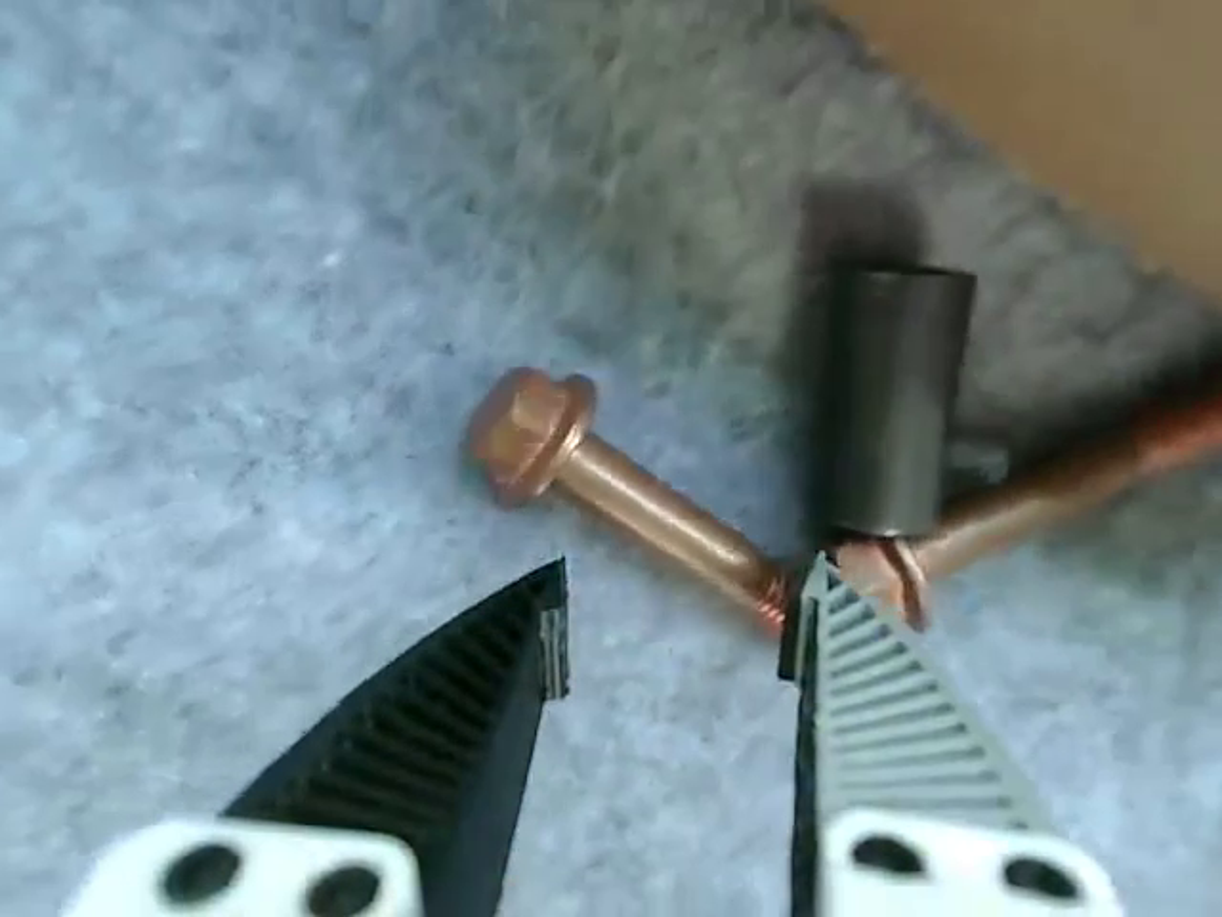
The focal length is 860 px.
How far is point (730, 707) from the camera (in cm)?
13.4
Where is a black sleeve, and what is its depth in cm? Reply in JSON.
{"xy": [894, 402], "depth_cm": 11.0}
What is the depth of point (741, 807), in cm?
14.1
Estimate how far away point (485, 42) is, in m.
0.100
